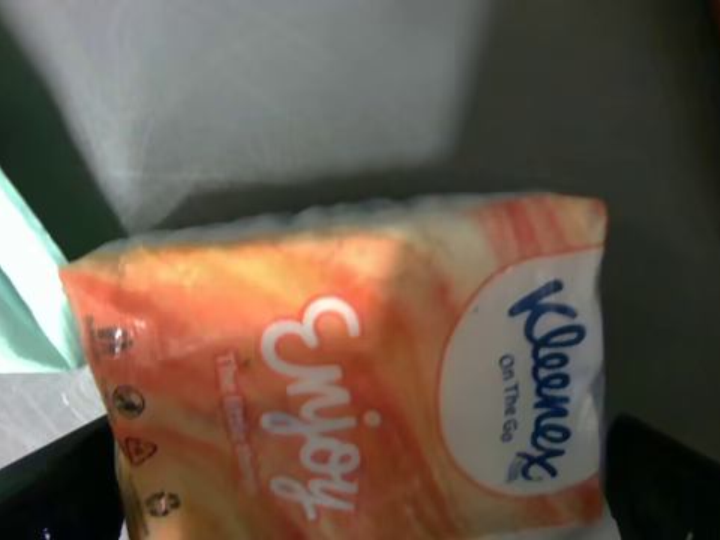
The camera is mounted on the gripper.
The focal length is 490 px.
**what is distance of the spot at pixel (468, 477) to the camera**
It's roughly 3.0 inches from the lens.

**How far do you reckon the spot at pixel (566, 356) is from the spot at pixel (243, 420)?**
Approximately 2.0 inches.

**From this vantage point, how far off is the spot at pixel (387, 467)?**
3.0 inches from the camera.

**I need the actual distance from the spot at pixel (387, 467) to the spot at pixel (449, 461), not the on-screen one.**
It comes to 0.4 inches.

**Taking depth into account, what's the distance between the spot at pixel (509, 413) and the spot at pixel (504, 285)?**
Looks like 0.8 inches.

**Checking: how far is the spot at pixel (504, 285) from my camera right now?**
Its depth is about 2.8 inches.

